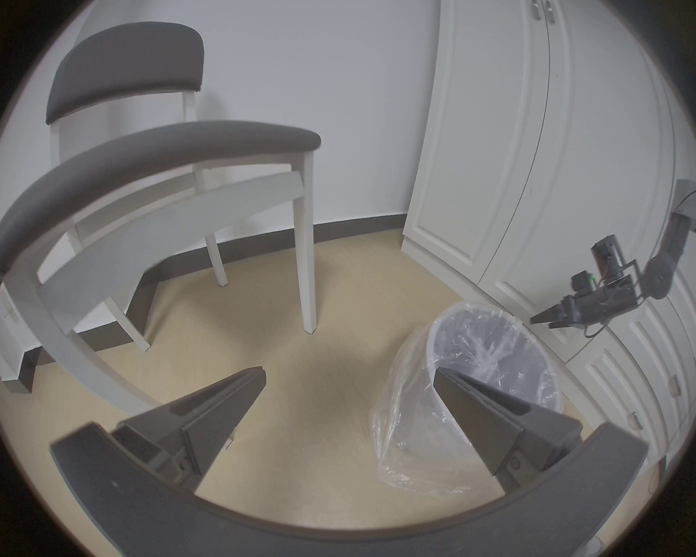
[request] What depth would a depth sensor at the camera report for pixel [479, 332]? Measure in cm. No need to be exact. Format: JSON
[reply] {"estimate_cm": 27}
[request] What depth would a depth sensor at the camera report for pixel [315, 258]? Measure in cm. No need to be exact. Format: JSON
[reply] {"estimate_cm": 76}
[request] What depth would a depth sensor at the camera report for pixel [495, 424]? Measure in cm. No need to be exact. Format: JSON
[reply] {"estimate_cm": 4}
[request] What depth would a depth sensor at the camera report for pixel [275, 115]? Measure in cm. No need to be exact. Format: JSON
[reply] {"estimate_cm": 47}
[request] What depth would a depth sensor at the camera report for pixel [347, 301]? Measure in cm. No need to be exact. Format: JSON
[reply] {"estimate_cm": 59}
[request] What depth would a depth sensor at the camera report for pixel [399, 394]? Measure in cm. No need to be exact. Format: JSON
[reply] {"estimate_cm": 20}
